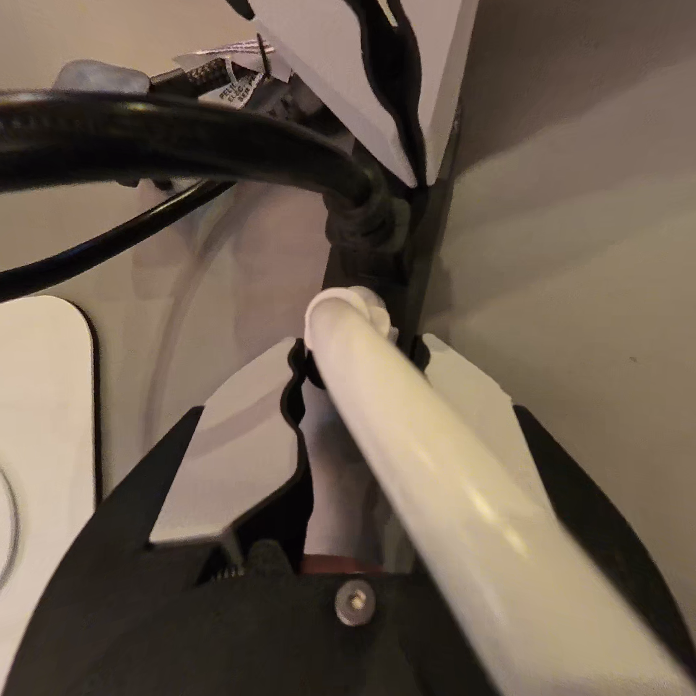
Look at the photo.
Input: is point column 516, row 333 further away than 7 in from cam
Output: no
Input: Find the real distance, not the image one, between point column 603, row 10 and point column 302, row 268. No need to be exact.
Output: 6 in
Input: How far does point column 658, row 393 lie from the point of view of this shot? No need to be exact.
Output: 5 in
Input: Let me know whether point column 506, row 64 is farther from the camera than 3 in.
Output: yes
Input: Check whether the distance from the camera to point column 380, row 553 is below 3 in.
Output: no
Input: For the log: distance between point column 506, row 64 and point column 516, row 333? No need to be exact.
Output: 5 in
Input: How much distance separates the camera from point column 302, row 268? No need to be exact.
Output: 6 in
